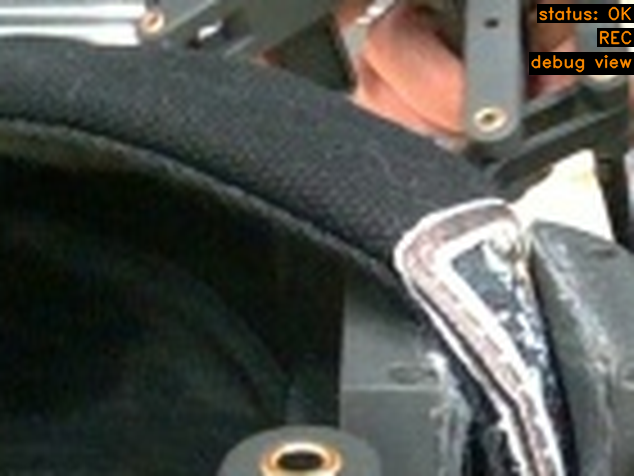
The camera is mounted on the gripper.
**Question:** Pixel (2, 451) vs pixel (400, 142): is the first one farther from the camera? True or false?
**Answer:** True

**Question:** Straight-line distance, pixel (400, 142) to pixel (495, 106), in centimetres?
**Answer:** 10.0 centimeters

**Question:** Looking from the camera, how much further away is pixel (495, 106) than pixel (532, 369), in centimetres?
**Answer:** 10.5 centimeters

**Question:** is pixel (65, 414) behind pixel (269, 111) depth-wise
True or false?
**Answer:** True

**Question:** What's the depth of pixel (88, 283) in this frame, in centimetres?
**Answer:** 16.6 centimeters

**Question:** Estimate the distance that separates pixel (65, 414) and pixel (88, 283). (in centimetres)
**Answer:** 2.4 centimeters

